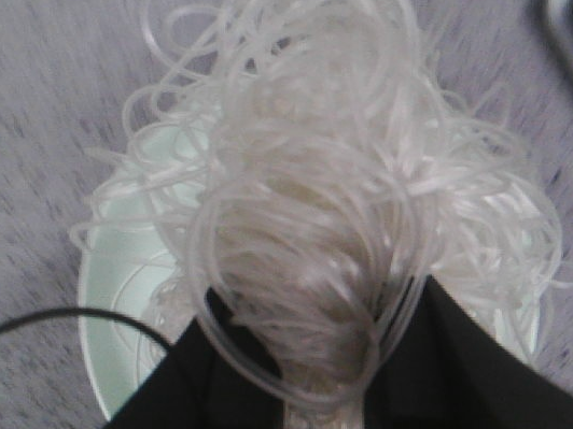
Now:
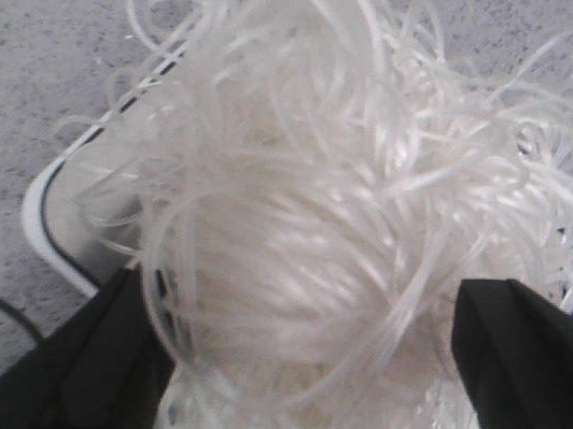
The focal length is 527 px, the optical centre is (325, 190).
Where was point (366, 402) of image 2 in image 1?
out of view
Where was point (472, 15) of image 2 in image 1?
out of view
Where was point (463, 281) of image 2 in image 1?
on the gripper
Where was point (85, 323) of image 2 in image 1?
on the gripper
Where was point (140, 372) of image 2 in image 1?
on the gripper
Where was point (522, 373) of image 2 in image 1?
on the gripper
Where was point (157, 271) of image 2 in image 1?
on the gripper
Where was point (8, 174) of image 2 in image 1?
out of view
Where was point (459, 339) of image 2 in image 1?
on the gripper
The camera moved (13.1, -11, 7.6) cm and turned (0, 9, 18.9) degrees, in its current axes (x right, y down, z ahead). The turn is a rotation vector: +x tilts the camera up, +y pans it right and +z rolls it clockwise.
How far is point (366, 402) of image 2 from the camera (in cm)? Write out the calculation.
Match in image 1: out of view, so can't triangulate
Estimated depth ≈ 11.5 cm
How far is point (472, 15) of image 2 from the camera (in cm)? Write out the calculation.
Match in image 1: out of view, so can't triangulate
Estimated depth ≈ 25.2 cm
